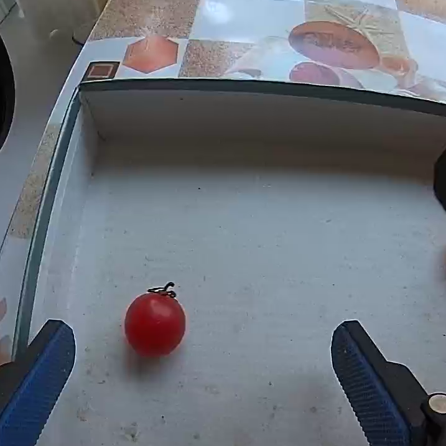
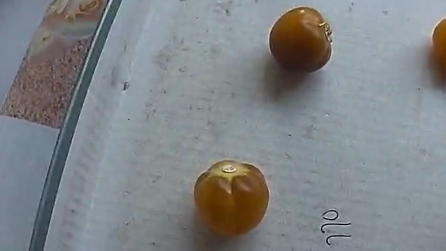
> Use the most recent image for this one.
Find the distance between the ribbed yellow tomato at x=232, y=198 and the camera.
12.0 cm or so.
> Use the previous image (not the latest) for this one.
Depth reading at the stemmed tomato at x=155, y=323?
It's about 12.3 cm away.
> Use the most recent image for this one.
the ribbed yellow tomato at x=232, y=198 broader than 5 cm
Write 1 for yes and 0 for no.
0
